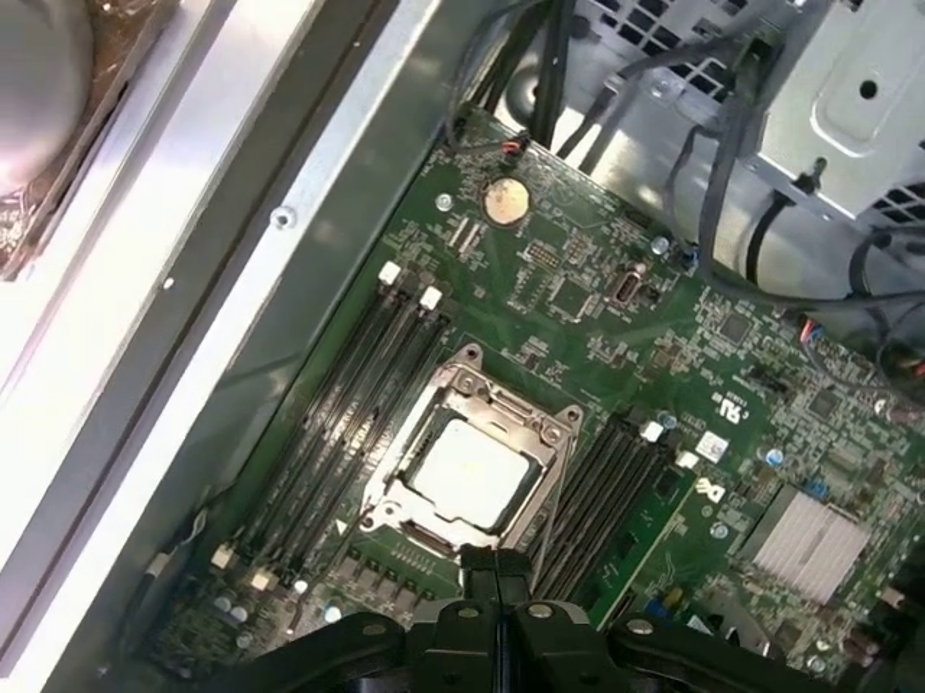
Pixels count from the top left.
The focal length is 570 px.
I need the width of the cpu. (Unit: metres) Return JSON.
Answer: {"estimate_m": 0.045}
Find the distance between the cpu and the camera. (Unit: metres) Return JSON.
Answer: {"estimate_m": 0.267}
